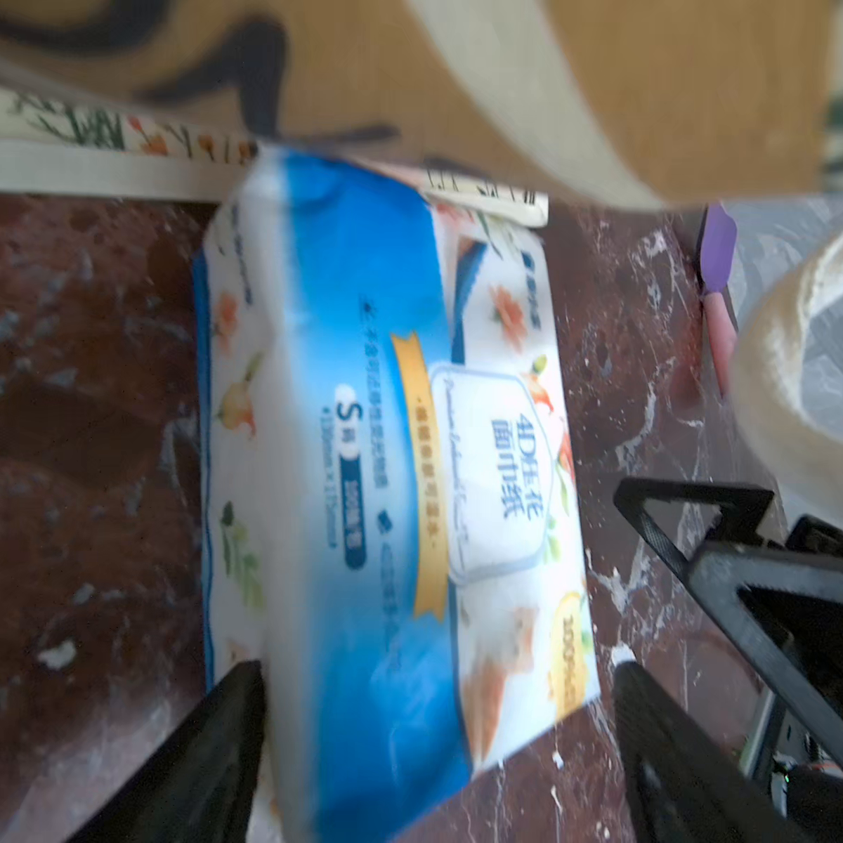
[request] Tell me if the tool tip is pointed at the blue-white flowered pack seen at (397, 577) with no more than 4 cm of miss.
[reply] yes
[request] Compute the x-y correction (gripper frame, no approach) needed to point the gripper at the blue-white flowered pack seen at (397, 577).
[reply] 0.9 cm to the left, 2.2 cm up
